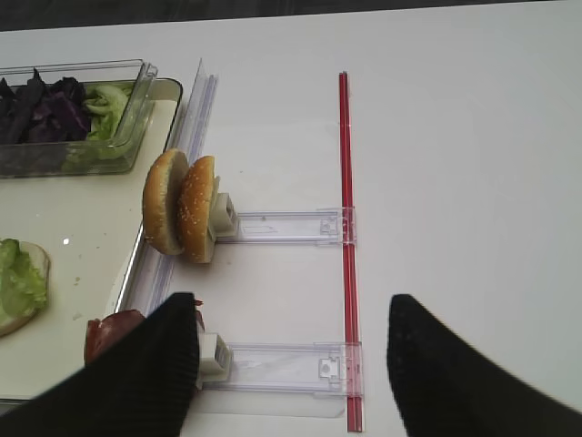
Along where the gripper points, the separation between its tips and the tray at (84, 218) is 298 mm.
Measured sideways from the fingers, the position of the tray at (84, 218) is 200 mm left.
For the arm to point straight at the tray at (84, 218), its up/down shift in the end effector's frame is 97 mm down.
